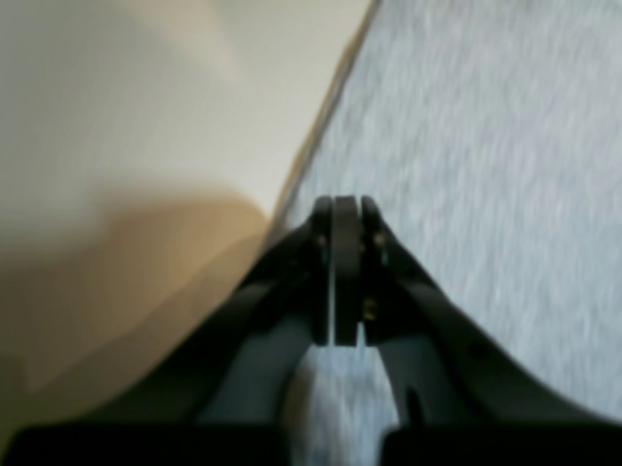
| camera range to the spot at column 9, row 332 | 0.129 m |
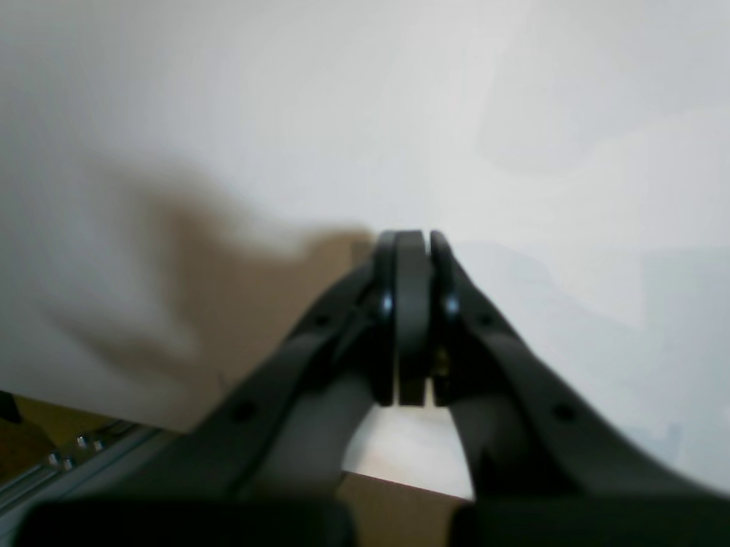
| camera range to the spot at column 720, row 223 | 0.107 m |
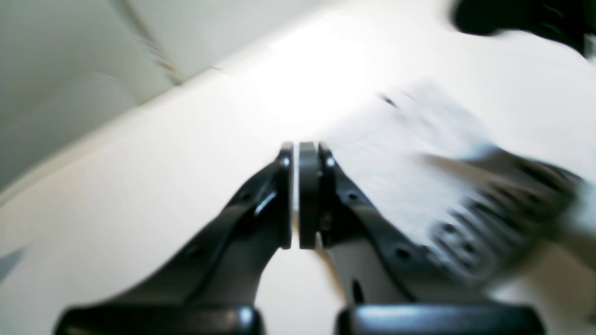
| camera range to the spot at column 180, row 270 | 0.057 m |
